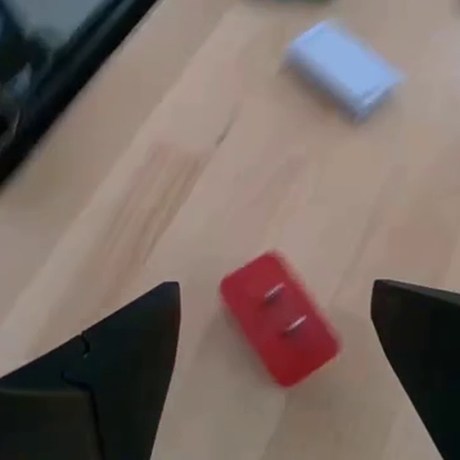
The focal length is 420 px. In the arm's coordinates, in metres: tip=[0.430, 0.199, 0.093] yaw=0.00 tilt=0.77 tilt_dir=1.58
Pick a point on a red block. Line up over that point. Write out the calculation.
Red block: at (279, 318)
Going straight down, the gripper lands at: (273, 333)
Error right in the image ~ 0.003 m
Error up in the image ~ 0.006 m
Image right, in the arm's axes = (cos(yaw), sin(yaw)) = (cos(0.00), sin(0.00)) = (1.000, 0.000)
Image up, in the arm's axes = (-sin(yaw), cos(yaw)) = (0.000, 1.000)
Move = error right * image right + error up * image up = 0.003 * (1.000, 0.000) + 0.006 * (0.000, 1.000) = (0.003, 0.006) m
New position = tip + move = (0.430, 0.199) + (0.003, 0.006) = (0.433, 0.205) m
Length of the move = sqrt(0.003**2 + 0.006**2) = 0.007 m
Lined up to begin with (within 0.02 m)? 0.007 < 0.02, so yes
